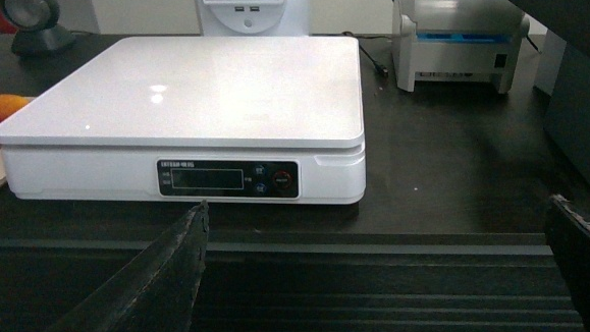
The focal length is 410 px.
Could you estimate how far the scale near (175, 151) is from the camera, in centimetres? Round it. ~38 centimeters
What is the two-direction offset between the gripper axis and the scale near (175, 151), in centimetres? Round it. 16 centimeters left, then 14 centimeters down
